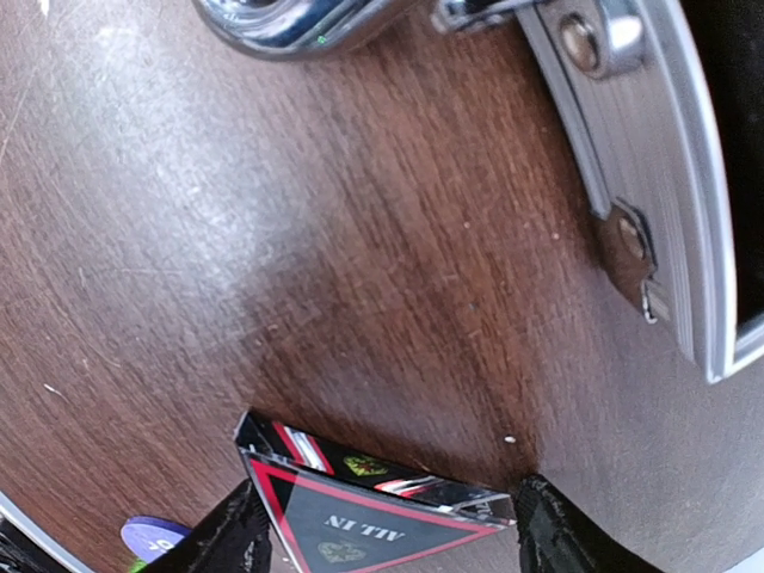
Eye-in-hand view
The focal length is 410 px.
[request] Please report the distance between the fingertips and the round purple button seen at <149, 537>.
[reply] About 9.0 centimetres.
